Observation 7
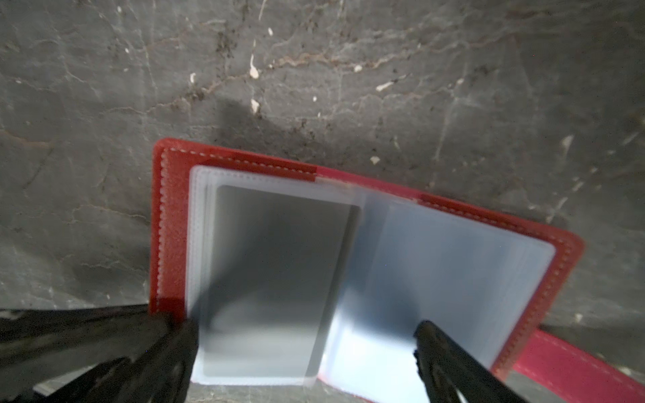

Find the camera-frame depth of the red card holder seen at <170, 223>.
83 mm
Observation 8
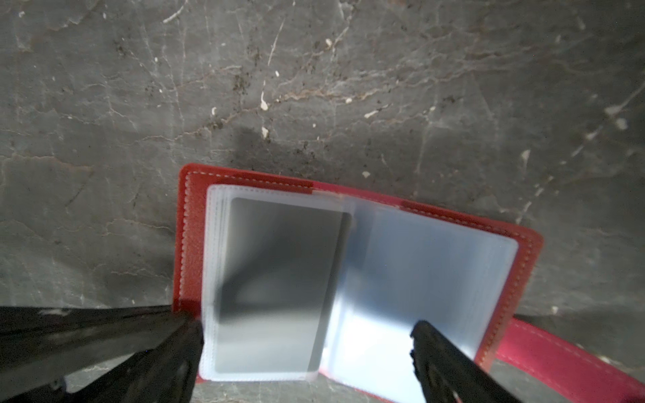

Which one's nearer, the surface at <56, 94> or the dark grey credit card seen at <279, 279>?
the dark grey credit card seen at <279, 279>
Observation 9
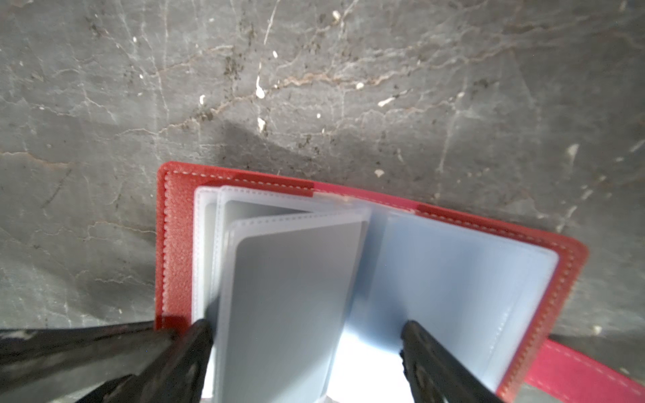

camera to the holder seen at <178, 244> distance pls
89 mm
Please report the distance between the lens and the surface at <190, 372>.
77 mm
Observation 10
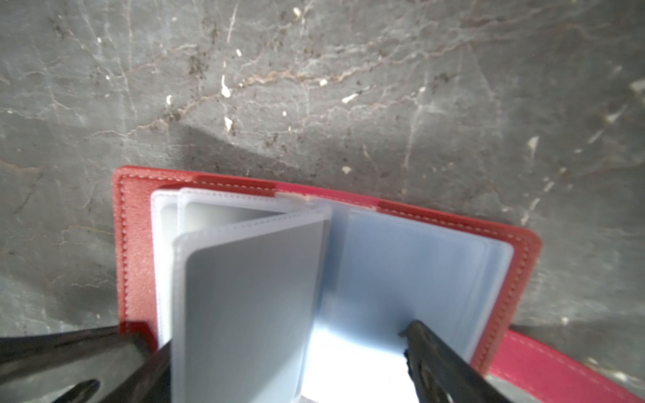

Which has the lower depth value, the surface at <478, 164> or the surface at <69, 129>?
the surface at <478, 164>
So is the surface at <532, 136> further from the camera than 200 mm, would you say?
no
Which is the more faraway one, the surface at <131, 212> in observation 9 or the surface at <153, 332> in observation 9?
the surface at <131, 212> in observation 9
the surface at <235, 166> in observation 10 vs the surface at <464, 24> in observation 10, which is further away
the surface at <235, 166> in observation 10
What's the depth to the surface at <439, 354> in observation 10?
73 mm
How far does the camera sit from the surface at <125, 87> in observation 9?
111 mm
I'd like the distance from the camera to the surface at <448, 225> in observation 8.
97 mm
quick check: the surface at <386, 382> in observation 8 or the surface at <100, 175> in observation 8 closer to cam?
the surface at <386, 382> in observation 8
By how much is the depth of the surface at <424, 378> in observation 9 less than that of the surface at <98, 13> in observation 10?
22 mm
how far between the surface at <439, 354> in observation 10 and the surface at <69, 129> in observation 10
189 mm
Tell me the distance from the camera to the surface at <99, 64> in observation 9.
111 mm
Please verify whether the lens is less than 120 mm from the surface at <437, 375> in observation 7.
yes
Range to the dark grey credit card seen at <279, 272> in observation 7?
89 mm
